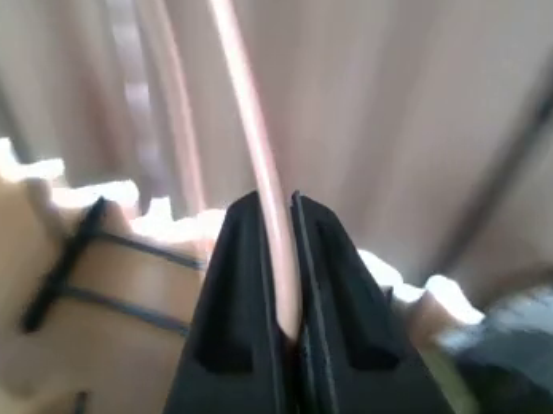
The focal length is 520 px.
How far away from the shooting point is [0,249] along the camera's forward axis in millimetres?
1143

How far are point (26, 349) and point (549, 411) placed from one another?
40.07 inches

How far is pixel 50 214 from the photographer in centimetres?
119.3

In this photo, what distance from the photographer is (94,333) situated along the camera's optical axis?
1.06 metres

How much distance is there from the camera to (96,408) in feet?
3.23

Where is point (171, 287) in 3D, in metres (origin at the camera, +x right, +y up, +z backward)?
(-0.232, -0.178, -1.121)

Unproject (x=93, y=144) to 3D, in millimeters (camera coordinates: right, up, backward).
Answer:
(-396, 135, -1100)

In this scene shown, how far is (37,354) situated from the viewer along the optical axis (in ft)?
3.38

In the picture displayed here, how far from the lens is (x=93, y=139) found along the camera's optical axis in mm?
1083

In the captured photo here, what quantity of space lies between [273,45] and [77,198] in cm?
66.9

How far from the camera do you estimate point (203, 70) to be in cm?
86.2

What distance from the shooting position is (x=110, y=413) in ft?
3.22

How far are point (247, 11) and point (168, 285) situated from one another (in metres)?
0.62

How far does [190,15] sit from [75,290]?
2.144ft

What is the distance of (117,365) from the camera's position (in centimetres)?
102.9

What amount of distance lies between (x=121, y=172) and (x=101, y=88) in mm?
269

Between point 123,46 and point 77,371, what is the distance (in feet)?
2.11

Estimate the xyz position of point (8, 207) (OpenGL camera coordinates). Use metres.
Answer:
(-0.640, -0.002, -1.194)
